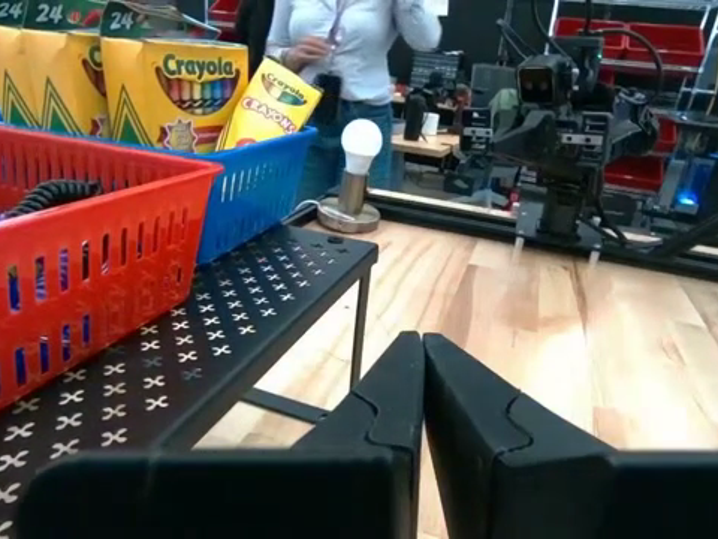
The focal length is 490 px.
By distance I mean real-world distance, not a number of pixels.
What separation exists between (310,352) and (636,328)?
0.350 metres

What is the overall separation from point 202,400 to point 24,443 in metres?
0.045

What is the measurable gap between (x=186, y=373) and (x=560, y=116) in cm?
52.7

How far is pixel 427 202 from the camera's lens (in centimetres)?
83.0

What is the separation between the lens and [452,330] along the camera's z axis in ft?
1.550

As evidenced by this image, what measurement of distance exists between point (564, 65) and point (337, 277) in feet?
1.445

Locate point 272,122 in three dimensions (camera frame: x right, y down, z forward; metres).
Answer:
(-0.047, -0.082, 0.272)

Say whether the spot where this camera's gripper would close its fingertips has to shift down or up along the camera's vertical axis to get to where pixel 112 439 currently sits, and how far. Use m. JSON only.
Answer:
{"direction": "down", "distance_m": 0.026}

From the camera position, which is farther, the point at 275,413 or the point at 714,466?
the point at 275,413

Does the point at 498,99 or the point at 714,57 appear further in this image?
the point at 714,57

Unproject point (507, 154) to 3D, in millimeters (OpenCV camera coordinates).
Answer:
(164, -126, 527)

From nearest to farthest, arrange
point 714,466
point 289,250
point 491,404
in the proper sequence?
point 714,466 < point 491,404 < point 289,250

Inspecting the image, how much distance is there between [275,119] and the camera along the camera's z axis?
27.3cm

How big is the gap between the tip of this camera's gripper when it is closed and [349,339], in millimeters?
339

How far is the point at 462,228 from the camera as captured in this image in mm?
755

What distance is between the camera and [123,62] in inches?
8.71

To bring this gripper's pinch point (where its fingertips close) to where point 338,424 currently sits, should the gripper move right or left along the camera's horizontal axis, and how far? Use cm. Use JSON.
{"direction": "left", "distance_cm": 1.7}

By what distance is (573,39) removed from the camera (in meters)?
0.557

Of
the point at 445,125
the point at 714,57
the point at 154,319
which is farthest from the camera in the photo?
the point at 714,57

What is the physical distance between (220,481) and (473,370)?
0.182ft

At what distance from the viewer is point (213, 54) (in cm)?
25.1

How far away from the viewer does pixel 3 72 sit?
0.784 ft

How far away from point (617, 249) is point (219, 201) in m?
0.633

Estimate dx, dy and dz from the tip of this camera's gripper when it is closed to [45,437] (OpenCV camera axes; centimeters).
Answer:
(-9.8, 2.4, 2.1)

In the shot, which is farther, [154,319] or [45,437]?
[154,319]

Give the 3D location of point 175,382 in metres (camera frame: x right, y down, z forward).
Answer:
(-0.058, 0.036, 0.156)

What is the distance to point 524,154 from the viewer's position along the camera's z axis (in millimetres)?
537
